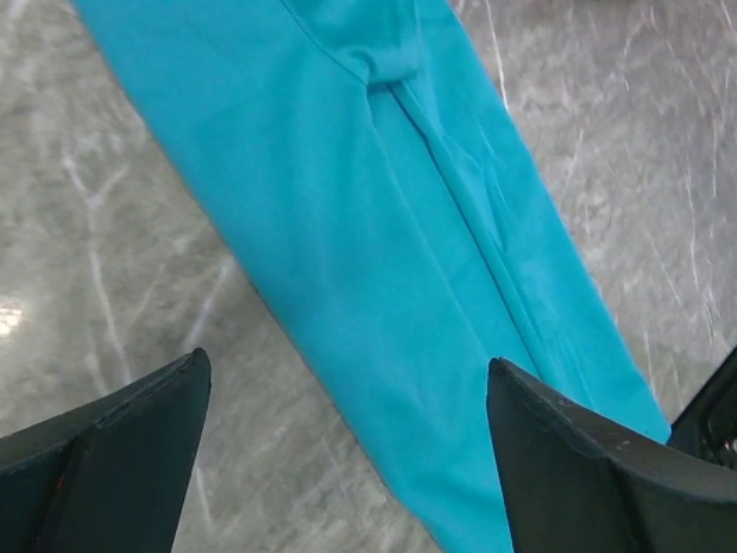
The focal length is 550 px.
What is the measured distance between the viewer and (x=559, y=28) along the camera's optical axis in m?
0.458

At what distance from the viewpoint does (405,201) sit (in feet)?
1.124

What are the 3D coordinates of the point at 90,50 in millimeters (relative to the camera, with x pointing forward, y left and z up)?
(276, 139, 112)

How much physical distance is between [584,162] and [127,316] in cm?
36.7

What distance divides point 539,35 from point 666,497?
0.453 metres

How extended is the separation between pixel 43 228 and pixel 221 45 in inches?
5.21

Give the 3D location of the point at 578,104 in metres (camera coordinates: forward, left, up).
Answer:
(0.458, -0.174, 0.143)

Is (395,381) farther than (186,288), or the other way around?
(395,381)

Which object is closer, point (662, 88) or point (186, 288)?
point (186, 288)

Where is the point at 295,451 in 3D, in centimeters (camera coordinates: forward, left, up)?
(30.1, 4.1, -9.8)

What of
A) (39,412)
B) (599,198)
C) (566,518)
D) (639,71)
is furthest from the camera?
(639,71)

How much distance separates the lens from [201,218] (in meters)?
0.293

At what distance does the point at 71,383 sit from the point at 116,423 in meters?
0.185

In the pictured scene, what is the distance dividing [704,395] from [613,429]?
0.493m

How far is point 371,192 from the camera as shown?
32.9cm

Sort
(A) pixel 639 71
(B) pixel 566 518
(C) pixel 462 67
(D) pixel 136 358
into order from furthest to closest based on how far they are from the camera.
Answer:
(A) pixel 639 71, (C) pixel 462 67, (D) pixel 136 358, (B) pixel 566 518

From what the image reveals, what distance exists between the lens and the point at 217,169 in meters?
0.293

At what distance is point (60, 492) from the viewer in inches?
3.07

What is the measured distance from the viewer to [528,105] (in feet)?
1.404

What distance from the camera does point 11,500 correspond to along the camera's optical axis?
67 millimetres

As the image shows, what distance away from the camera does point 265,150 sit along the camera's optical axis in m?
0.302

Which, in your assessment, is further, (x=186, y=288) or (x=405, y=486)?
(x=405, y=486)

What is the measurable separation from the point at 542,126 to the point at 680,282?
208 millimetres
